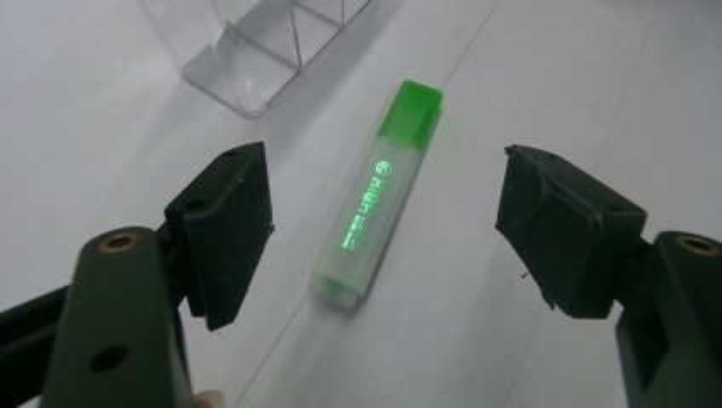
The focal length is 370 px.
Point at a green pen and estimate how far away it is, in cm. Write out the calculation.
Location: (380, 196)
Opposite edges: (352, 184), (403, 205)
Apparent size = √((403 - 352)² + (205 - 184)²) = 55 px
Real size ≈ 2.6 cm
Distance from the camera = focal length · real size / apparent size = 370 · 2.6 / 55 = 17.5 cm
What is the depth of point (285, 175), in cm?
18.8
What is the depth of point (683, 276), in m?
0.063
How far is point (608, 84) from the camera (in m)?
0.214
